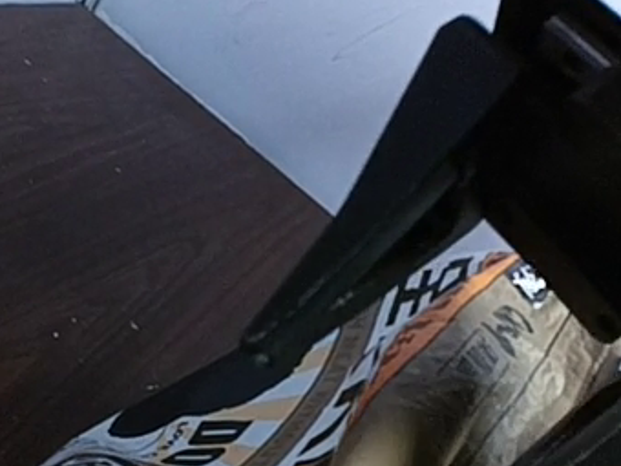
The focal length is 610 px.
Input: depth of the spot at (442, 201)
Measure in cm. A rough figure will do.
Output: 13 cm
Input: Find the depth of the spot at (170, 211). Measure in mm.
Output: 587 mm
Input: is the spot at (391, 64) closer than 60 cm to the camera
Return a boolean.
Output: False
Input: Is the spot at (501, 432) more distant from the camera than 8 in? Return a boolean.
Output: False
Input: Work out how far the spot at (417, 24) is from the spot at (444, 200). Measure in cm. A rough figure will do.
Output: 67 cm
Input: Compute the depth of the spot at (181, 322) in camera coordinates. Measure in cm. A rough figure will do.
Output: 48 cm
